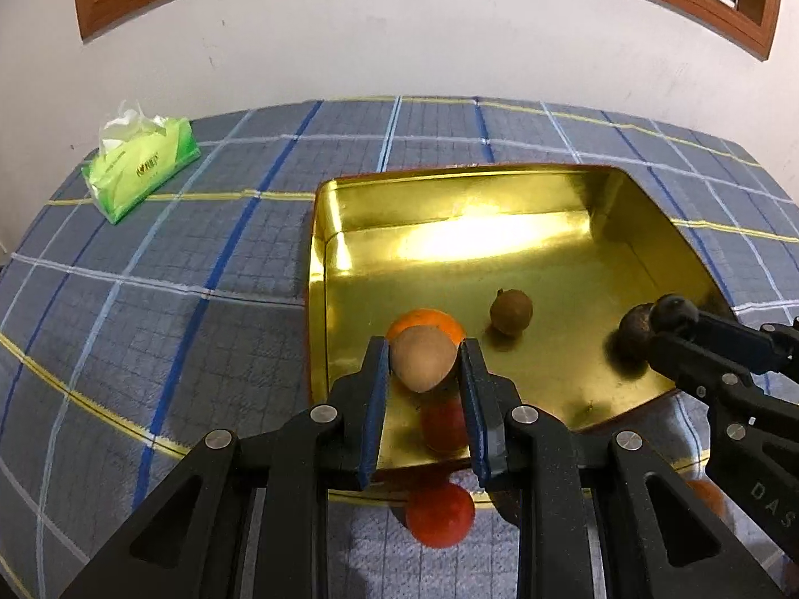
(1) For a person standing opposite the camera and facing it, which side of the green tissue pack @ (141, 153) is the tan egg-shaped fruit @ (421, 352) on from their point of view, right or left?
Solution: left
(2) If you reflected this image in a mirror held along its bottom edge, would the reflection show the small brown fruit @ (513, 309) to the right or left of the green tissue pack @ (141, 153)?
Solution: right
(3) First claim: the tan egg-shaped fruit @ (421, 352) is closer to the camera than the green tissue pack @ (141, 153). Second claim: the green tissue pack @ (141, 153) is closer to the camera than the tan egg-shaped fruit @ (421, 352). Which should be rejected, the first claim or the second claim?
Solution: the second claim
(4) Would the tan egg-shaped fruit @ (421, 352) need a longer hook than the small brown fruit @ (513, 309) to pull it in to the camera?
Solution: no
